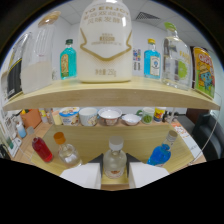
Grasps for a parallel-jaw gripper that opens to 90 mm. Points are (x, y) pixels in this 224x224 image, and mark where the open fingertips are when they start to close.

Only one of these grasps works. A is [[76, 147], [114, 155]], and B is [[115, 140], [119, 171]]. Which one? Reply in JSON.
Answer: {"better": "B", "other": "finger_hits_object"}

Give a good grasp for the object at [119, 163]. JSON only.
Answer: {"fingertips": [[99, 156], [130, 156]]}

